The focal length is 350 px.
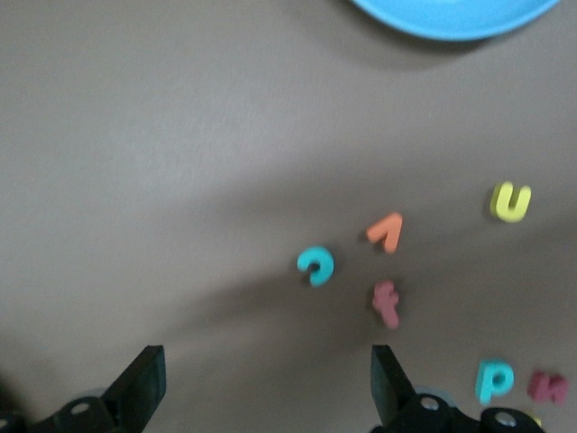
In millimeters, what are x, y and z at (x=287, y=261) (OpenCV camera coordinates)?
(-3, 28, 243)

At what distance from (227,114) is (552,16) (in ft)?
0.73

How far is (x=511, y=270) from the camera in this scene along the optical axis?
0.838ft

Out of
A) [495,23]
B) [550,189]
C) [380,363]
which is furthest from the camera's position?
[550,189]

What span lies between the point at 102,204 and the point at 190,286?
0.08m

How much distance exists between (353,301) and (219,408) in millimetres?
127

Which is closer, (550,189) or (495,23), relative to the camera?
(495,23)

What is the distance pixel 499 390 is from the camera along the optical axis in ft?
0.86

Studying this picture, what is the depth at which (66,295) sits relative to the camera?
23.7 centimetres

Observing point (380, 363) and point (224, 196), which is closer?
point (380, 363)

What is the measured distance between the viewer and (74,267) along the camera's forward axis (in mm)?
234

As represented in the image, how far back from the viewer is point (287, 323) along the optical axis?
250 millimetres

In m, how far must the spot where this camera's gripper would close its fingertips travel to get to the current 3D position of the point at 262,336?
0.09

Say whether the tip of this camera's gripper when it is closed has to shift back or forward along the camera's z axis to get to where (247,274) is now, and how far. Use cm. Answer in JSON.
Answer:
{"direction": "forward", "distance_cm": 7.8}

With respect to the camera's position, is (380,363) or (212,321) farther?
(212,321)

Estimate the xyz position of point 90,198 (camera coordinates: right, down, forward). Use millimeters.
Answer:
(-132, -14, 228)

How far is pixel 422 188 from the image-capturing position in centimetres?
24.1

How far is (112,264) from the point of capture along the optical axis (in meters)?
0.23

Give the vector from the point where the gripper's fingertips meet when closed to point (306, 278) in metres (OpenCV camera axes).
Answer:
(0.021, -0.022, 0.082)

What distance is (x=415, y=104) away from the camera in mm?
232

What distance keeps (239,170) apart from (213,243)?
53 mm

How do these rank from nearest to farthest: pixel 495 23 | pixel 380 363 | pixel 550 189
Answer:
pixel 380 363
pixel 495 23
pixel 550 189

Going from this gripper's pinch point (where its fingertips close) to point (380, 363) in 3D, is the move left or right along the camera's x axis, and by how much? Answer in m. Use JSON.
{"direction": "right", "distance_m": 0.044}

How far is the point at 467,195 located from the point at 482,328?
103 millimetres

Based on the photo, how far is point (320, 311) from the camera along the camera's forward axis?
9.86 inches

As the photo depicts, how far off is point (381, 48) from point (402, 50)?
0.01 metres

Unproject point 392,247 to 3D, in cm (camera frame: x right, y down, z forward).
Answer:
(6.9, 1.9, 23.9)
